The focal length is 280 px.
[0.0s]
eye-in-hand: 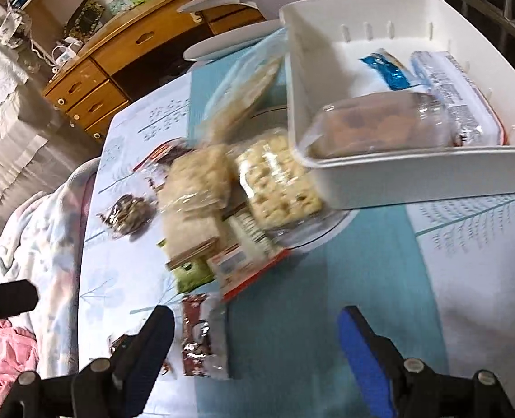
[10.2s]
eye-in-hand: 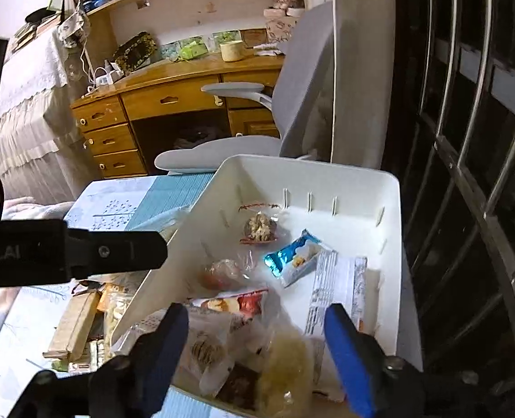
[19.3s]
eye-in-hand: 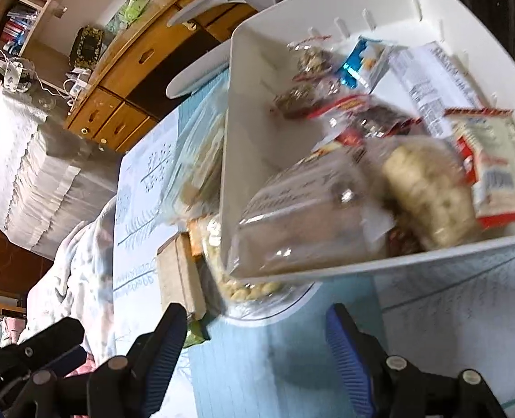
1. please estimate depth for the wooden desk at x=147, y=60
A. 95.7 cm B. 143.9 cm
A. 95.7 cm
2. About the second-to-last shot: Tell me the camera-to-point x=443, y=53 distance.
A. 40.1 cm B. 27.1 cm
A. 40.1 cm
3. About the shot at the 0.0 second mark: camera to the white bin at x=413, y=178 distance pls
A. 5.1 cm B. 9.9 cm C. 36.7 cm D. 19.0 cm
D. 19.0 cm
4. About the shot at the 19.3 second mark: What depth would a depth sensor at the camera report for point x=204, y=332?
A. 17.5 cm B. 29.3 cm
B. 29.3 cm
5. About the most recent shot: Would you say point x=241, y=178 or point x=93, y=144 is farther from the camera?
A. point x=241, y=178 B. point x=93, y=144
B. point x=93, y=144
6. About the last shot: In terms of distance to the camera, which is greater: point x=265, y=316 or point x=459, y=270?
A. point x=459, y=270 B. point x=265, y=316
B. point x=265, y=316
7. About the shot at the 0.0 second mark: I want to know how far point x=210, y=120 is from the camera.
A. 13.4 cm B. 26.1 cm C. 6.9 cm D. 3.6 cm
B. 26.1 cm
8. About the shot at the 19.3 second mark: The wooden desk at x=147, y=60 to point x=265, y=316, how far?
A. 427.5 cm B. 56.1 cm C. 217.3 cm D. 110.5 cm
D. 110.5 cm
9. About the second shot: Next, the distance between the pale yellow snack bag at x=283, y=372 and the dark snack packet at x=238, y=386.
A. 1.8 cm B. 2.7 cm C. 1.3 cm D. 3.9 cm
D. 3.9 cm
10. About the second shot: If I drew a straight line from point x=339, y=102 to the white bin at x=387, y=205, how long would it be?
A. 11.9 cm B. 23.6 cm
B. 23.6 cm
